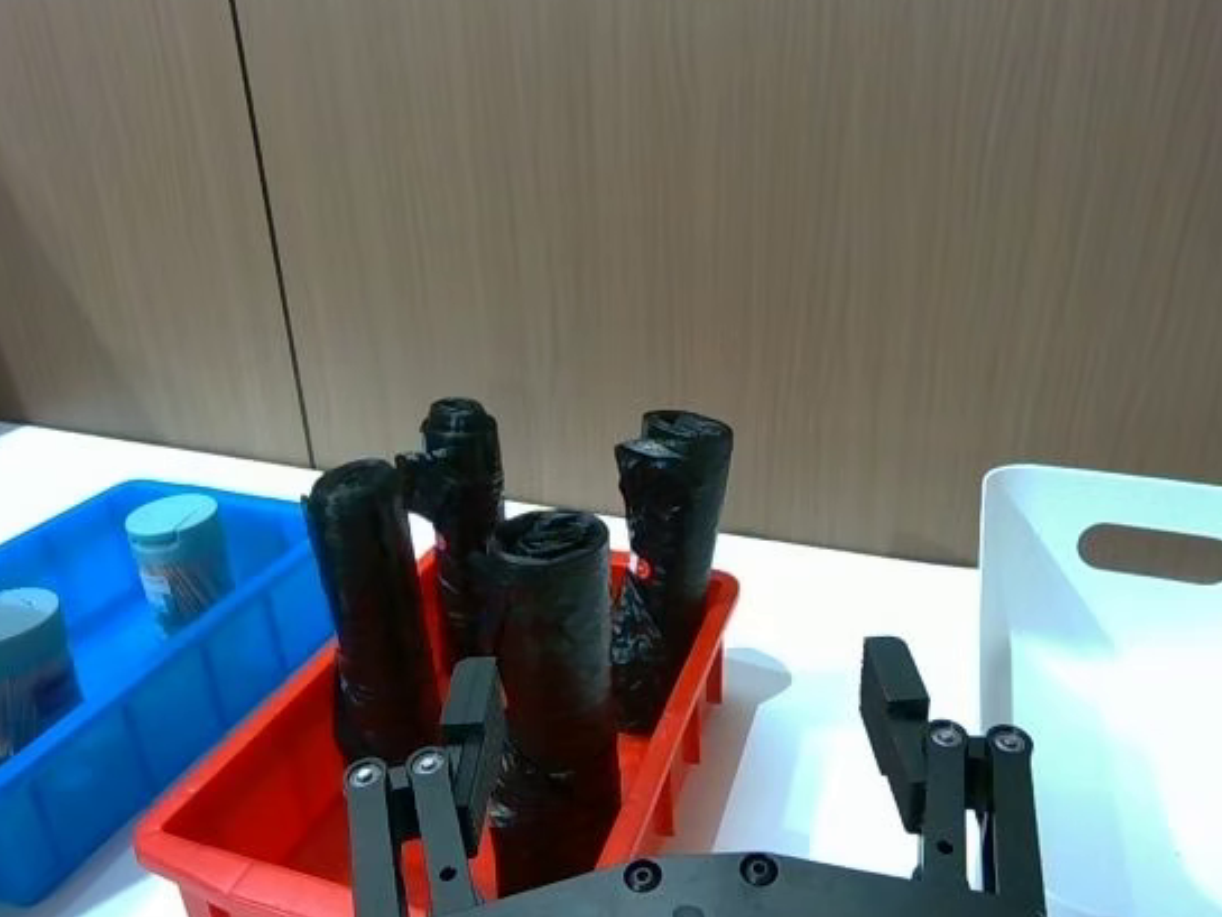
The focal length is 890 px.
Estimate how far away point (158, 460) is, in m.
0.78
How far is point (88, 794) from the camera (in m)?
0.38
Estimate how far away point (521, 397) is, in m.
0.68
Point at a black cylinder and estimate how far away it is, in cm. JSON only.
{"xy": [384, 700], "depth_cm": 39.3}
